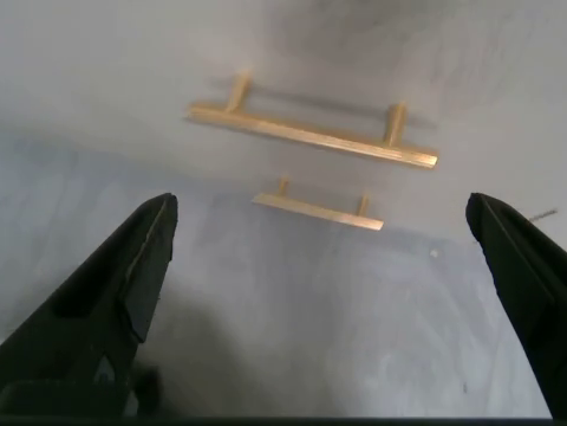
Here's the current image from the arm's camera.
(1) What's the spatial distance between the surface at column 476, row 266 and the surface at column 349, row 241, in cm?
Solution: About 19.8cm.
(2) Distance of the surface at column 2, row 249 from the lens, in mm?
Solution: About 672mm.
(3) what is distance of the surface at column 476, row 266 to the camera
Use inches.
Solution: About 23.0in.
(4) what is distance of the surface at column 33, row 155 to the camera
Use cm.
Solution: About 68.6cm.
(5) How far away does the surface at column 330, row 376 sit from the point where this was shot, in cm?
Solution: About 58.4cm.
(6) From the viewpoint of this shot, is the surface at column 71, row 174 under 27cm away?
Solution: No.
